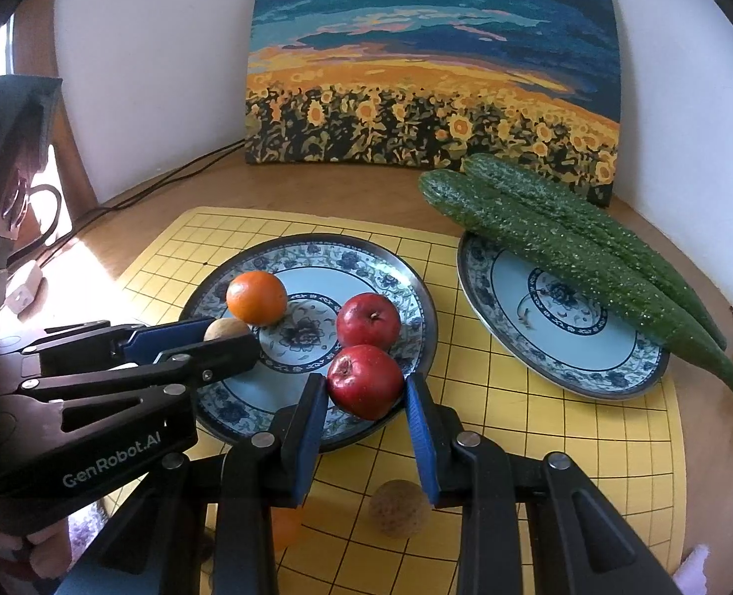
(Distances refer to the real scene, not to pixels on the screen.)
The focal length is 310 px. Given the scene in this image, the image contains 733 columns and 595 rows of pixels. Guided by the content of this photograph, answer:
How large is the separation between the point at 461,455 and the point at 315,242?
0.562 feet

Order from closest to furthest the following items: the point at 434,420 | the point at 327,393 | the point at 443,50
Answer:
the point at 434,420, the point at 327,393, the point at 443,50

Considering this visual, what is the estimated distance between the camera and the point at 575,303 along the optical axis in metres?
0.178

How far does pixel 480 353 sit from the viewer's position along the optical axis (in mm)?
161

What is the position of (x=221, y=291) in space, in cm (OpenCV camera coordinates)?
(-9.5, -0.4, 18.4)

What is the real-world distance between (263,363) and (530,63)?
0.408m

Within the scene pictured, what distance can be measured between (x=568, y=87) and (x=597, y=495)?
1.334 ft

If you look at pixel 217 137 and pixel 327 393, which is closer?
pixel 327 393

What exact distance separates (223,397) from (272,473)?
0.277ft

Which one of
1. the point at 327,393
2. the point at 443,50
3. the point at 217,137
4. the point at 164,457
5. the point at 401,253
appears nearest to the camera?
the point at 164,457

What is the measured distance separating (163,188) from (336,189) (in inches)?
10.75

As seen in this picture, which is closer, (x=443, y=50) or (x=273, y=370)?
(x=273, y=370)

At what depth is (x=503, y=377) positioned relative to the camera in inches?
5.90

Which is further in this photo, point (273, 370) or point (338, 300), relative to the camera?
point (338, 300)

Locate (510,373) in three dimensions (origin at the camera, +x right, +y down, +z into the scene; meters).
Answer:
(0.079, 0.042, 0.151)

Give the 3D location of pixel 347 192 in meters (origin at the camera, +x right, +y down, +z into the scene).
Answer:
(-0.020, -0.106, 0.296)

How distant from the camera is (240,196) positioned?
30.6 centimetres

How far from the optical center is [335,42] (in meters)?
0.274

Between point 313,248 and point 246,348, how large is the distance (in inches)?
3.82

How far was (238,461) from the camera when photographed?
6.6cm

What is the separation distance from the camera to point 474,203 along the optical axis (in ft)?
0.592

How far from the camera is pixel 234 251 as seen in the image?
9.01 inches

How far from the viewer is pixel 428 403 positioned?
96 millimetres
